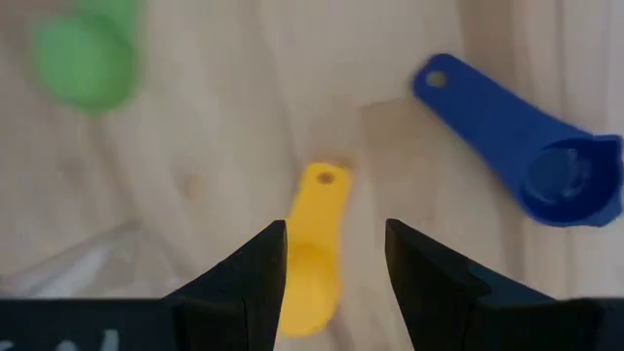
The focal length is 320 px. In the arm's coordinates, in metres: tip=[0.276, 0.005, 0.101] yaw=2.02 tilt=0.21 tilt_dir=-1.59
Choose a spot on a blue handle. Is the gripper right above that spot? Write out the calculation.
Blue handle: pixel (556, 164)
Spot straight below the gripper: (355, 162)
Offset right in the picture ≈ 0.117 m
Offset up in the picture ≈ 0.005 m
Picture right, in the arm's axes = (cos(yaw), sin(yaw)) = (cos(2.02), sin(2.02)) = (-0.434, 0.901)
Picture up, in the arm's axes = (-sin(yaw), cos(yaw)) = (-0.901, -0.434)
Move = offset right * picture right + offset up * picture up = 0.117 * (-0.434, 0.901) + 0.005 * (-0.901, -0.434) = (-0.055, 0.103) m
Target = tip + move = (0.276, 0.005) + (-0.055, 0.103) = (0.221, 0.108) m
Distance to move = sqrt((-0.055)^2 + 0.103^2) = 0.117 m
Lined up (within 0.02 m)? 0.117 >= 0.02, so no
